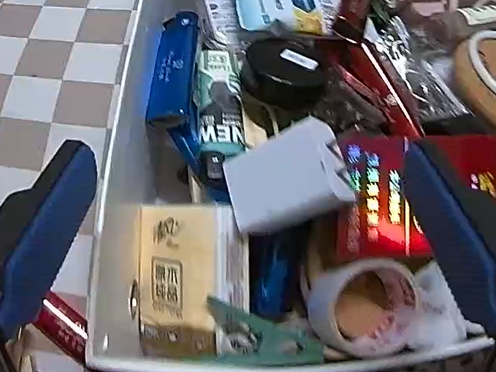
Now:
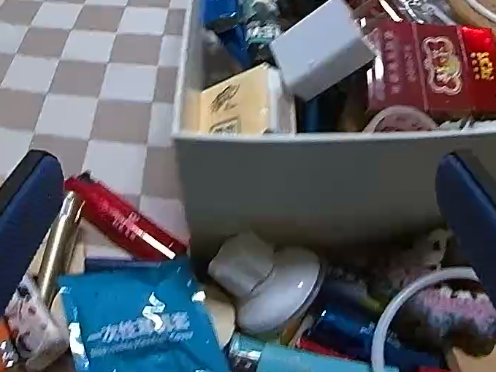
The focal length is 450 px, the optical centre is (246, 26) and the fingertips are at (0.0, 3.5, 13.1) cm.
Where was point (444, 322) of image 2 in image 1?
out of view
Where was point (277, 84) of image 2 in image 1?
[228, 226]
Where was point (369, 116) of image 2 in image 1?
[338, 263]
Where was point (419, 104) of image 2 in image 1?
[399, 254]
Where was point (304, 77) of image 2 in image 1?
[260, 222]
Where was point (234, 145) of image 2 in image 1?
out of view
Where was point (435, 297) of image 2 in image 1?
out of view
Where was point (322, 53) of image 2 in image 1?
[285, 200]
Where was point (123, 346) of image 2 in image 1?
out of view
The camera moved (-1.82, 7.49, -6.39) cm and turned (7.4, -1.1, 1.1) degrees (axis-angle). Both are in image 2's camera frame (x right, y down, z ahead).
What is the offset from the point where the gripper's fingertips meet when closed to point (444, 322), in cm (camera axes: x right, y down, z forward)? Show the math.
In image 1: out of view, so can't triangulate
Estimated depth ≈ 15.6 cm
Right of the camera ≈ 9.0 cm
Down from the camera ≈ 13.4 cm
Offset = (right, down, depth) - fingertips = (9.0, 13.4, 15.6) - (0.0, 3.5, 13.1) = (9.0, 9.9, 2.5) cm
Is that point where the fingertips would close? no
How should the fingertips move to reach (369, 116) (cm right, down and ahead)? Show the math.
In image 1: (338, 263)
Lens distortion: too large to triangulate
Estimated depth ≈ 21.4 cm
Right of the camera ≈ 6.1 cm
Down from the camera ≈ 4.5 cm
Offset = (right, down, depth) - fingertips = (6.1, 4.5, 21.4) - (0.0, 3.5, 13.1) = (6.1, 1.0, 8.3) cm
Is that point where the fingertips would close? no
